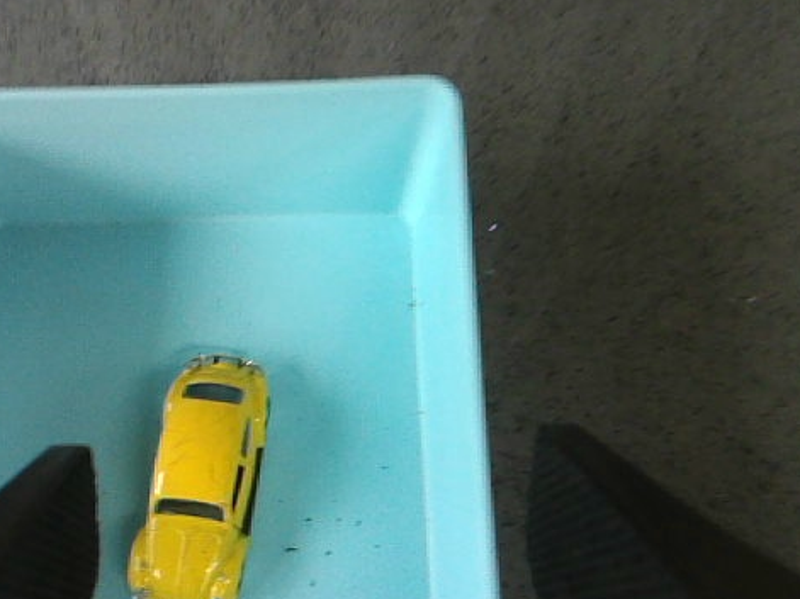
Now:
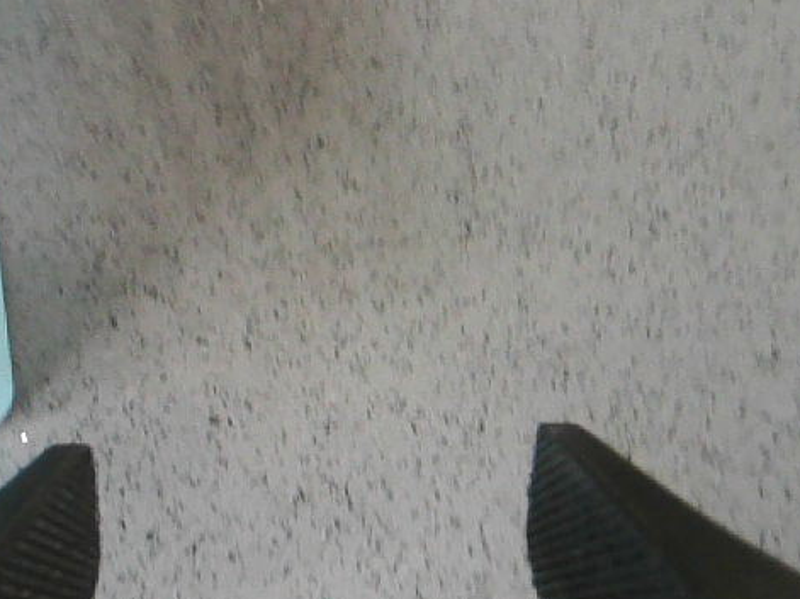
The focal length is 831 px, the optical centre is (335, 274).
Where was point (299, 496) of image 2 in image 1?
out of view
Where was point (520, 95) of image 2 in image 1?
out of view
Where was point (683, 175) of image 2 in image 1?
out of view
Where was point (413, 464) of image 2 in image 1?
out of view
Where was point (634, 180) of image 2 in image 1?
out of view
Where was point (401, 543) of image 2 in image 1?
out of view
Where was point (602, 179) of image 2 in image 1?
out of view
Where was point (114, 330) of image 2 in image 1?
out of view
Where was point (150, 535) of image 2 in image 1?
out of view
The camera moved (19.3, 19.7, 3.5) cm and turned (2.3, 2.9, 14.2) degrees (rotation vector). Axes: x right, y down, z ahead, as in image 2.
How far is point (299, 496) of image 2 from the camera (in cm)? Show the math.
In image 1: out of view, so can't triangulate
Estimated depth ≈ 26.3 cm
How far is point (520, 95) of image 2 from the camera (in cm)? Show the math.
In image 1: out of view, so can't triangulate
Estimated depth ≈ 31.9 cm
